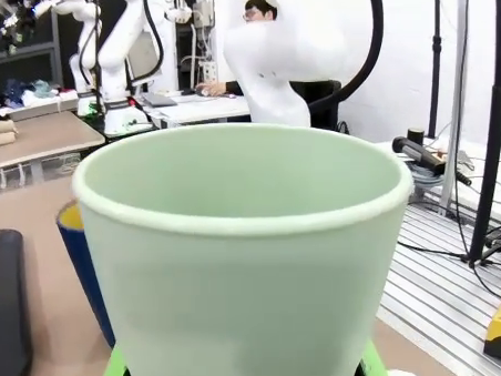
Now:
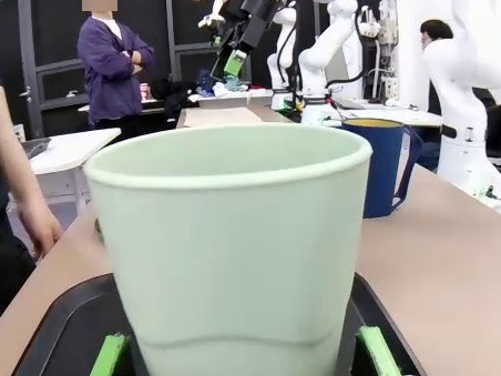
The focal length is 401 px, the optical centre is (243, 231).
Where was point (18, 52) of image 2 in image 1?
out of view
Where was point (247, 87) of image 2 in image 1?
[58, 91]
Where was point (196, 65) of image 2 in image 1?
[4, 76]
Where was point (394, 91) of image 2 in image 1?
[212, 75]
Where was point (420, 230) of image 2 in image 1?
hidden
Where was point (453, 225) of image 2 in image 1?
hidden
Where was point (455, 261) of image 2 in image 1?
out of view
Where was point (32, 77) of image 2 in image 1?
out of view
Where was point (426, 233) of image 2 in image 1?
out of view
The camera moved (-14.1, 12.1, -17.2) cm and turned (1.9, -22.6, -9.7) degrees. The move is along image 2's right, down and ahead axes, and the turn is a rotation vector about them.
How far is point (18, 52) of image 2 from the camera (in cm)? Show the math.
Match in image 1: out of view, so can't triangulate
Depth by eye ≈ 370.5 cm
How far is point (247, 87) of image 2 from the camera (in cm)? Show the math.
Match in image 1: (58, 91)
Lens distortion: too large to triangulate
Depth by eye ≈ 391.7 cm
